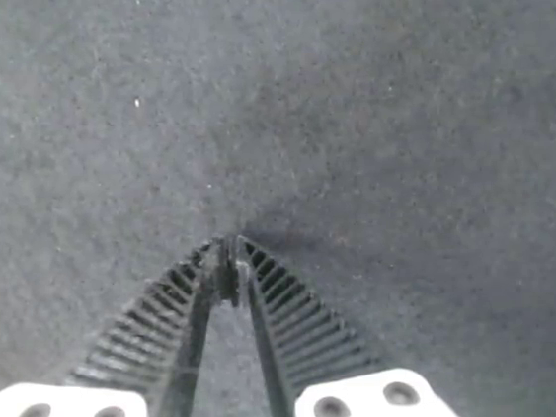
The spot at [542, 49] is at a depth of 4.6 in.
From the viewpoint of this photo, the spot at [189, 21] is 4.8 in away.
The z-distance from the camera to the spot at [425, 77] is 4.7 in.
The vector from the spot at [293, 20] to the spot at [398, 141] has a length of 1.7 in.
